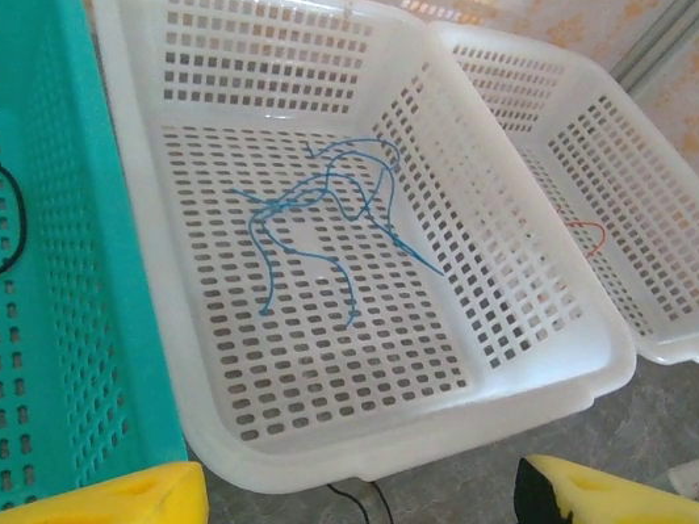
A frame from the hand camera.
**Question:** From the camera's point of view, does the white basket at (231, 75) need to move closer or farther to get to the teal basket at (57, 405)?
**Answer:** Closer

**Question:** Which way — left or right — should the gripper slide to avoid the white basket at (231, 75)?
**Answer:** Right

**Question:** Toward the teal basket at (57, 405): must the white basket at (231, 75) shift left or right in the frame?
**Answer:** Left

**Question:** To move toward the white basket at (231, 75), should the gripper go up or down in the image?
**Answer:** Up

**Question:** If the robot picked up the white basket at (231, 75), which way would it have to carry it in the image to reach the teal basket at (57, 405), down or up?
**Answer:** Down

